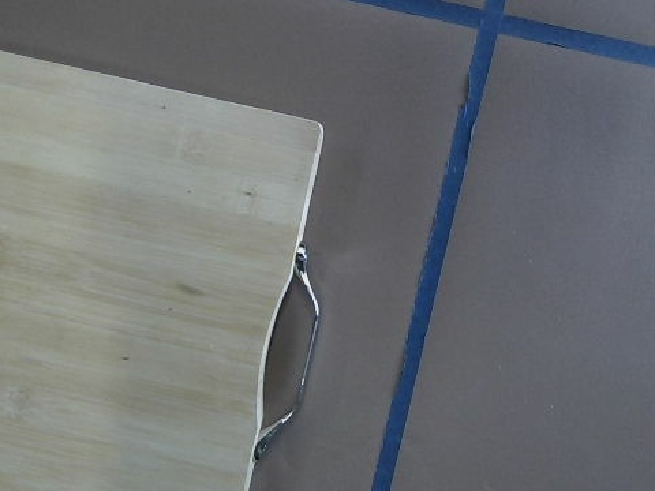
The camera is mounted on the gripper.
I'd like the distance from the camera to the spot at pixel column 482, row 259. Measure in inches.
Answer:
13.2
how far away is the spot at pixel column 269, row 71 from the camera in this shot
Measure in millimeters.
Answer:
337
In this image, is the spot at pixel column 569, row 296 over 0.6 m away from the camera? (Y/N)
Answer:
N
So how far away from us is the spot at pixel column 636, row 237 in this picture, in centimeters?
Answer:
32.7
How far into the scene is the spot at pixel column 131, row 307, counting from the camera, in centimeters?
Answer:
33.9
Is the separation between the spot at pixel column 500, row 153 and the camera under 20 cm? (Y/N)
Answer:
N
